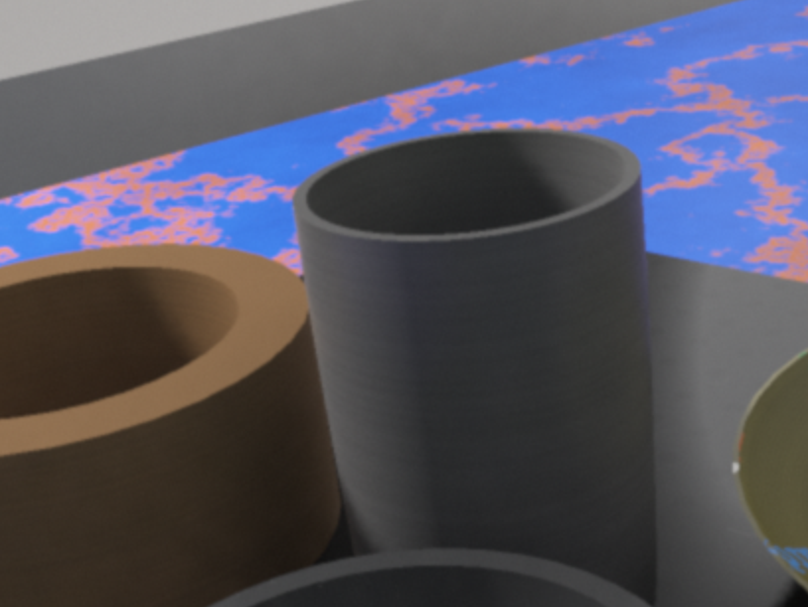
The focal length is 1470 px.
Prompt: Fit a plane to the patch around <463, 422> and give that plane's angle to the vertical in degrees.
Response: 1

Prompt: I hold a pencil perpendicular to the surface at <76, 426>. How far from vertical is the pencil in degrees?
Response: 0

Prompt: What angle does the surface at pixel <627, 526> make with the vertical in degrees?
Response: 2

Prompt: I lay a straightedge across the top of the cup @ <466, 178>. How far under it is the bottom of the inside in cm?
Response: 8.2

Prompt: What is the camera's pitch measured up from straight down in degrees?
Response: 68

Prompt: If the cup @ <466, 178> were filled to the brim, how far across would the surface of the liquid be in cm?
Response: 5.6

